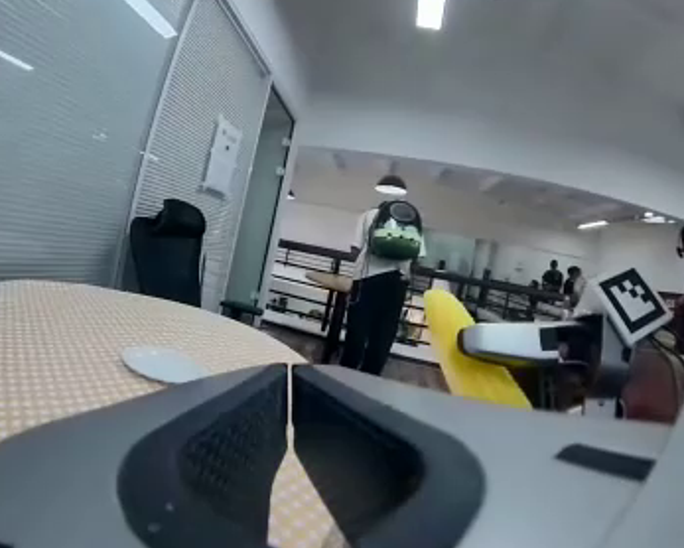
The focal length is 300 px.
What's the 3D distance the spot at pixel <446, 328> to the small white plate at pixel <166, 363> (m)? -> 0.5 metres.
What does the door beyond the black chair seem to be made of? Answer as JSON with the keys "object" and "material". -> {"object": "door", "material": "glass"}
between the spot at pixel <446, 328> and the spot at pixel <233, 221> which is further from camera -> The spot at pixel <233, 221>.
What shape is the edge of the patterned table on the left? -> Curved, rounded
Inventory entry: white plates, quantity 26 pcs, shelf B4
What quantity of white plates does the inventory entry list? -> 26 pcs
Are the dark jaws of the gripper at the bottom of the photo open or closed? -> Closed, or very nearly
